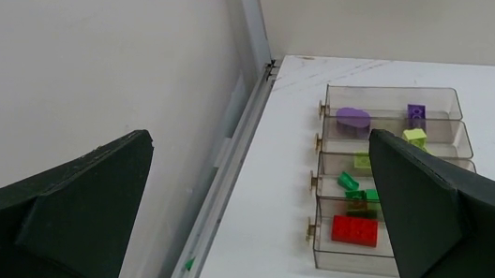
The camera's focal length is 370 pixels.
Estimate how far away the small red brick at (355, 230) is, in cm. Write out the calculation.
Actual size ≈ 6.4 cm
Opposite edges: (331, 228), (377, 233)
Apparent size = √((377 - 331)² + (233 - 228)²) = 46 px
Depth = focal length · actual size / apparent size = 370 · 6.4 / 46 = 51.5 cm
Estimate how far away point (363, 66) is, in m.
0.806
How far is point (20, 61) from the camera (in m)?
0.320
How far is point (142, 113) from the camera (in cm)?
51.4
